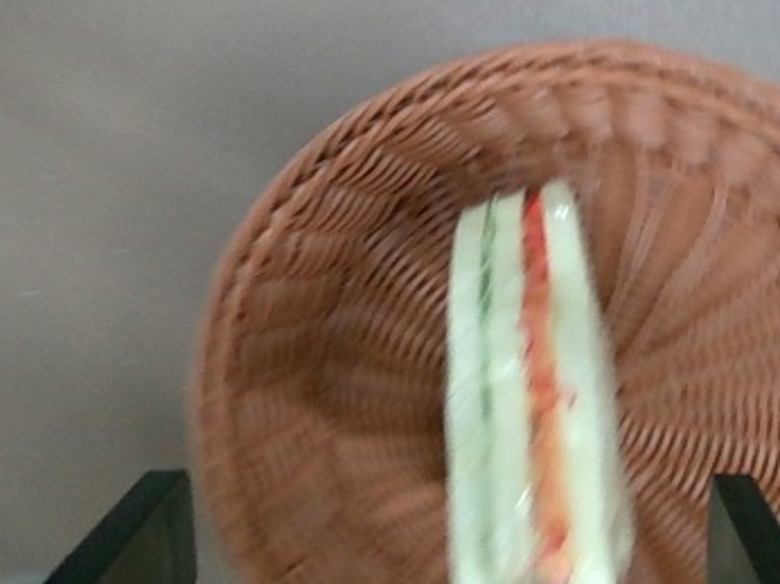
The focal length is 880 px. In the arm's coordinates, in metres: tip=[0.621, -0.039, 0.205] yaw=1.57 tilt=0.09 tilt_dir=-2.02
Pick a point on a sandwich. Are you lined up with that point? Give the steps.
Sandwich: pixel (530, 409)
Where the gripper would land: (516, 307)
Gap right in the picture ≈ 0.006 m
Gap up in the picture ≈ -0.028 m
Picture right, in the arm's axes = (cos(yaw), sin(yaw)) = (cos(1.57), sin(1.57)) = (0.001, 1.000)
Picture up, in the arm's axes = (-sin(yaw), cos(yaw)) = (-1.000, 0.001)
Move = gap right × picture right + gap up × picture up = 0.006 × (0.001, 1.000) + (-0.028) × (-1.000, 0.001) = (0.028, 0.006) m
New position = tip + move = (0.621, -0.039) + (0.028, 0.006) = (0.649, -0.033) m
Distance to move = √(0.028² + 0.006²) = 0.029 m
Lined up (within 0.02 m)? 0.029 ≥ 0.02, so no
